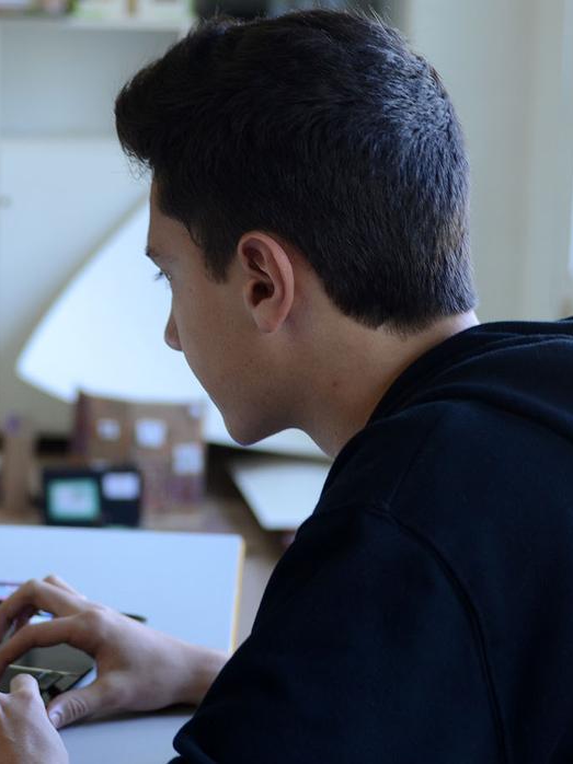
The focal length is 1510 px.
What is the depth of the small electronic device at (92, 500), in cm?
390.2
